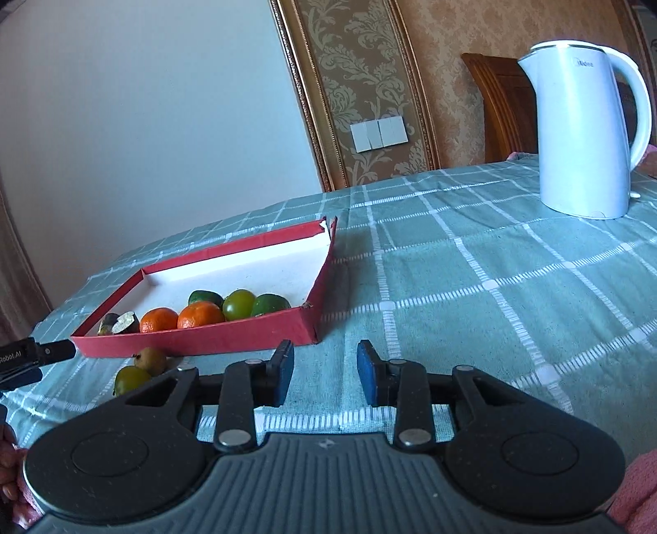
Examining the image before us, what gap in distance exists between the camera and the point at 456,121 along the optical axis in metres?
0.960

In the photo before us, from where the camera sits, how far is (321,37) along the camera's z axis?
735 mm

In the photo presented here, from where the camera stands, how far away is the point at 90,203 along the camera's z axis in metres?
0.839

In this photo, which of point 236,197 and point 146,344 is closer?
point 146,344

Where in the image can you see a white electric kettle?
(584, 132)

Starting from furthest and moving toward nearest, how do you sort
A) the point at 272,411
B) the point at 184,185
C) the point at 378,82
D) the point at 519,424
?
the point at 184,185, the point at 378,82, the point at 272,411, the point at 519,424

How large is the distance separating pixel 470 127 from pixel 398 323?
41.62 inches

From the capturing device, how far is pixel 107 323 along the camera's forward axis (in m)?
0.279

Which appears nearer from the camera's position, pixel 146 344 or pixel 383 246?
pixel 146 344

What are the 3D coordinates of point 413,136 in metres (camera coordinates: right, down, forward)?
(0.276, -0.423, 0.903)

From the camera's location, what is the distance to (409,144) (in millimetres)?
909

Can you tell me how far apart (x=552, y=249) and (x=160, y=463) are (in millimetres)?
338

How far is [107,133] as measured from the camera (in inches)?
30.41

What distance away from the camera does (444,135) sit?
972 millimetres

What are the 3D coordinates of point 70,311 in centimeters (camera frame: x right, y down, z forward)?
(-52.6, 8.8, 45.8)

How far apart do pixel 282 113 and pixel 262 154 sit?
0.463 feet

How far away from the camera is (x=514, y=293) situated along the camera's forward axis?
21.4cm

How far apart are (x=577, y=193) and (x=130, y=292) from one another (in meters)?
0.642
